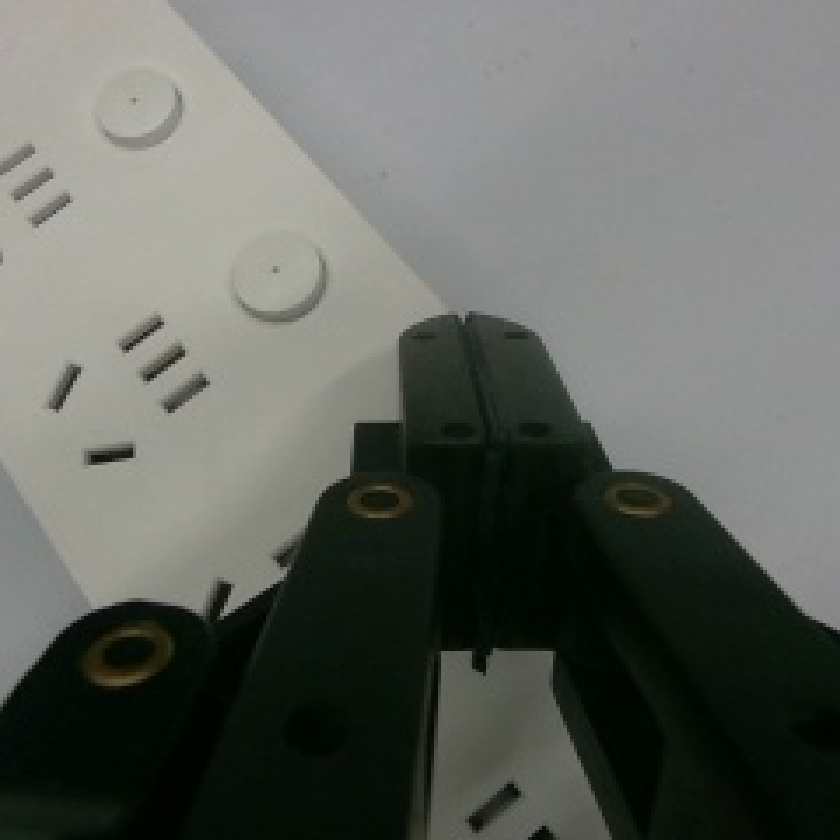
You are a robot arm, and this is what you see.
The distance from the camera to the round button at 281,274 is twelve centimetres.
